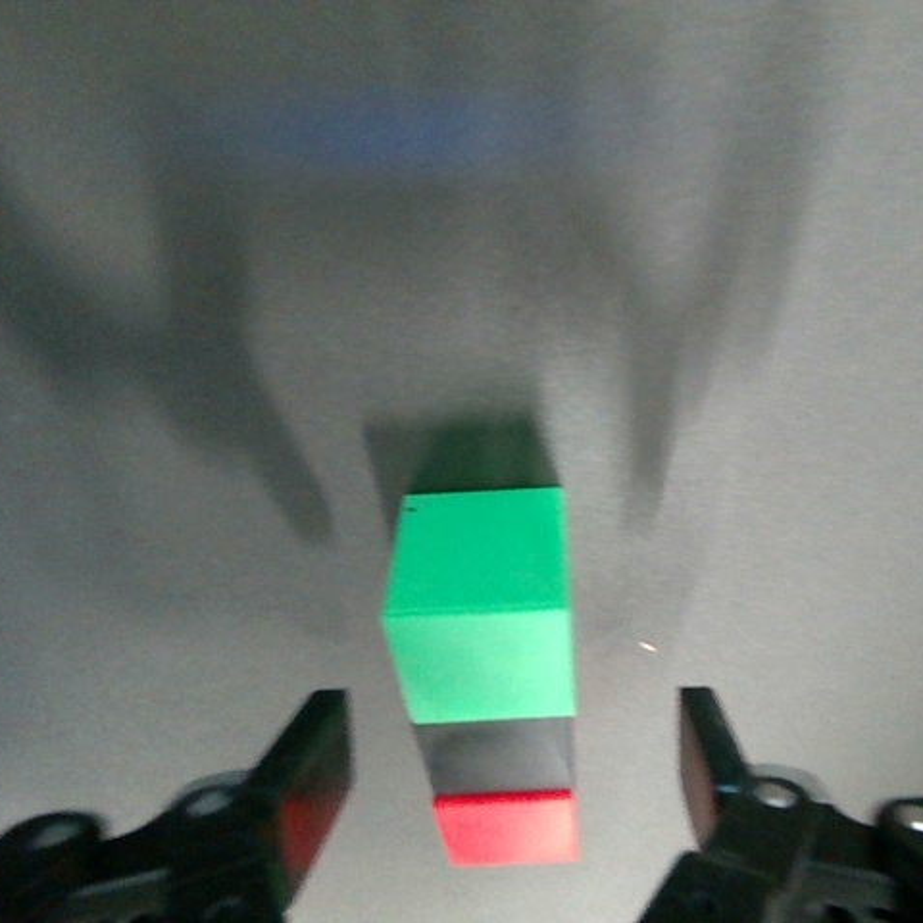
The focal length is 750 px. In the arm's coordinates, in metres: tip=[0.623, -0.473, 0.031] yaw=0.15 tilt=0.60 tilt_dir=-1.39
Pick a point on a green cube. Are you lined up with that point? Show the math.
Green cube: pixel (475, 600)
Going straight down, the gripper lands at: (514, 751)
Error right in the image ≈ -0.004 m
Error up in the image ≈ 0.048 m
Image right, in the arm's axes = (cos(yaw), sin(yaw)) = (cos(0.15), sin(0.15)) = (0.989, 0.149)
Image up, in the arm's axes = (-sin(yaw), cos(yaw)) = (-0.149, 0.989)
Move = error right × image right + error up × image up = -0.004 × (0.989, 0.149) + 0.048 × (-0.149, 0.989) = (-0.011, 0.047) m
Target = tip + move = (0.623, -0.473) + (-0.011, 0.047) = (0.612, -0.426) m
Distance to move = √((-0.011)² + 0.047²) = 0.048 m
Lined up (within 0.02 m)? 0.048 ≥ 0.02, so no
